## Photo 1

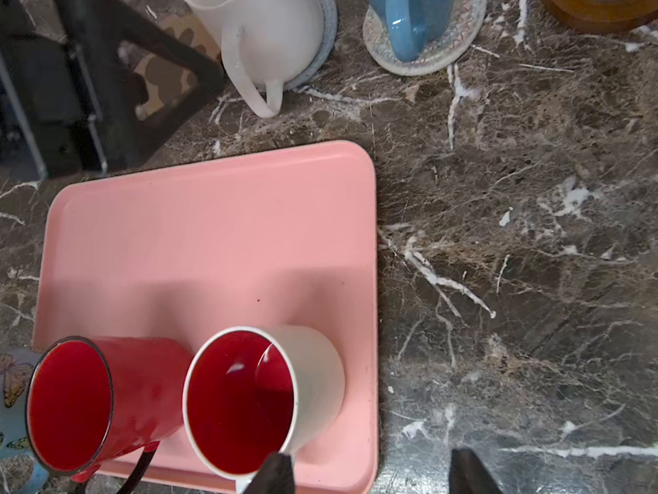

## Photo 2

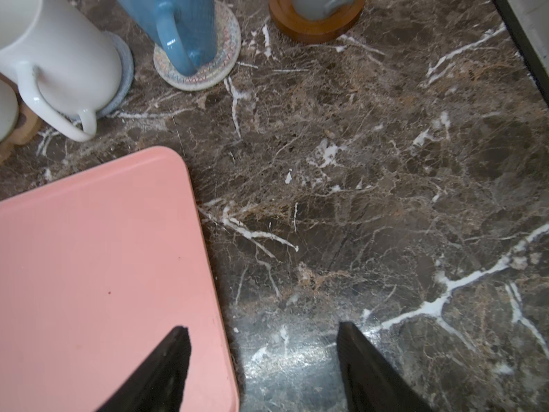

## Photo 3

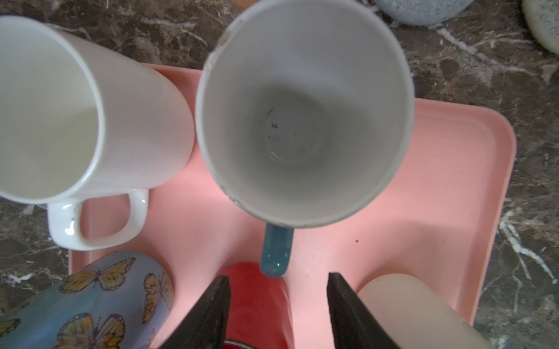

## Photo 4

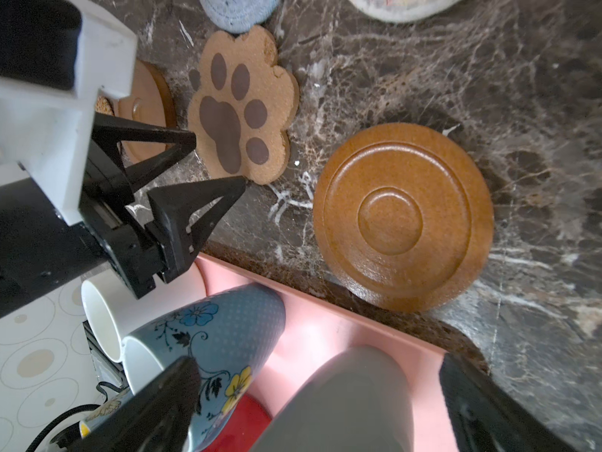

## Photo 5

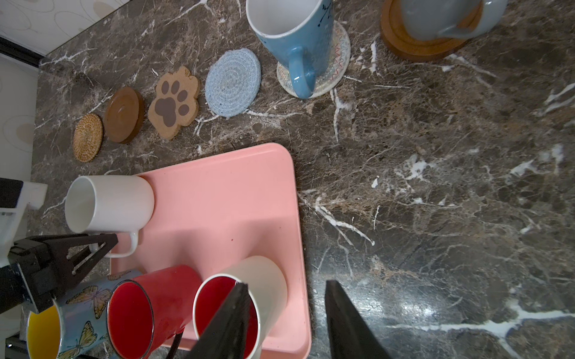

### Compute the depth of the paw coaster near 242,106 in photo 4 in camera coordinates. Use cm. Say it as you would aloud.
Twenty-one centimetres.

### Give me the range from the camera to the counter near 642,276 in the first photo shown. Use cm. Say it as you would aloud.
Twenty-two centimetres.

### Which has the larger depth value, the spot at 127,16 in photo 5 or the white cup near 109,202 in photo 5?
The spot at 127,16 in photo 5.

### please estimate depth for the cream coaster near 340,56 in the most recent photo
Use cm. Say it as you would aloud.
Twenty-seven centimetres.

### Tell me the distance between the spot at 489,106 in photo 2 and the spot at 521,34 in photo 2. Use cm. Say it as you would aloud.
Nine centimetres.

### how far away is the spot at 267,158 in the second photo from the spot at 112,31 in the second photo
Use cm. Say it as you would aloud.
Twenty-six centimetres.

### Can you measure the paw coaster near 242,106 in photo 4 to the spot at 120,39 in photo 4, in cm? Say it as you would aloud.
Ten centimetres.

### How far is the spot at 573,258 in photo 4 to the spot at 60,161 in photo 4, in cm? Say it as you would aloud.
Twenty-four centimetres.

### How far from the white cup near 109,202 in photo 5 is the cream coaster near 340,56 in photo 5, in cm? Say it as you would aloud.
Thirty-nine centimetres.

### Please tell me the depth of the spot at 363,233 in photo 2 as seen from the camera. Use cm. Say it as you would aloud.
Twenty-two centimetres.

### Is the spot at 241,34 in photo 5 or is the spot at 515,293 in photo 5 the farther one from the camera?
The spot at 241,34 in photo 5.

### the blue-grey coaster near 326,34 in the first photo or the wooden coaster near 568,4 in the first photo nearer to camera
The wooden coaster.

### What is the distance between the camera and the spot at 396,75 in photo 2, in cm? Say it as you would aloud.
Twenty-four centimetres.

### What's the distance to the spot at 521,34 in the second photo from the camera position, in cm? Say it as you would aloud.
Twenty-four centimetres.

